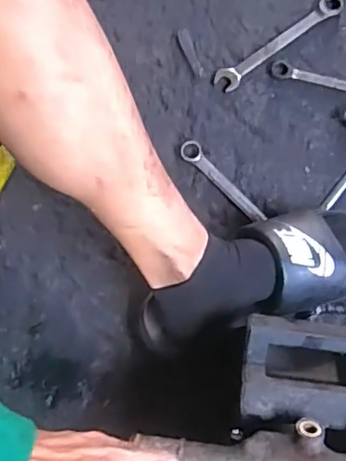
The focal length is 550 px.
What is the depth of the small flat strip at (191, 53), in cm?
75.1
